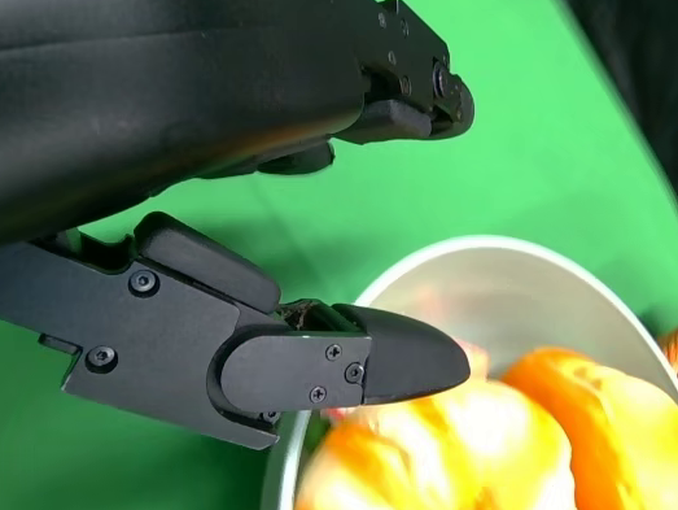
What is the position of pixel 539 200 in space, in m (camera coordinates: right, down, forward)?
(0.151, -0.041, 0.374)

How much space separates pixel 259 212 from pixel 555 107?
29.3 centimetres

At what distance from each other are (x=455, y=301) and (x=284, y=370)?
5.95 inches

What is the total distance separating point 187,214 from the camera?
9.87 inches

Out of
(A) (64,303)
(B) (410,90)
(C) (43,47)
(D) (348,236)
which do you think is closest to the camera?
(C) (43,47)

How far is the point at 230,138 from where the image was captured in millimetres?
80

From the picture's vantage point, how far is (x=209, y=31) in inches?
2.99

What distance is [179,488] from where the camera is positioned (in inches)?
8.15

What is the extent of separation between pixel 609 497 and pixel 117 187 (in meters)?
0.180

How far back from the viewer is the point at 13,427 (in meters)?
0.193

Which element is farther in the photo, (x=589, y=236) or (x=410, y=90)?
(x=589, y=236)

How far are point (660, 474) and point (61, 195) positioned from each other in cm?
19.1

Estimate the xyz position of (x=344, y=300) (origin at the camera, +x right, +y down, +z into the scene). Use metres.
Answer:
(0.003, 0.024, 0.270)

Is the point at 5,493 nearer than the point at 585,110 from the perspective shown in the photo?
Yes

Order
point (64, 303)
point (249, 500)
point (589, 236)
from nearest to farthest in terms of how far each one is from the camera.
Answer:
point (64, 303) < point (249, 500) < point (589, 236)

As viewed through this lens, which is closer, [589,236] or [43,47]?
[43,47]

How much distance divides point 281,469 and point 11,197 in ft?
0.369

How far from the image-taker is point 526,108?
404 millimetres

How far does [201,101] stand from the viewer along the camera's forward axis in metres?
0.075

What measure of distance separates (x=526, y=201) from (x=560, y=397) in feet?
0.685

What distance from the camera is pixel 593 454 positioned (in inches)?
6.76

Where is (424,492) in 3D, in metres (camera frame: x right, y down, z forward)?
(0.026, 0.072, 0.153)

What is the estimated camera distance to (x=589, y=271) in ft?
1.216
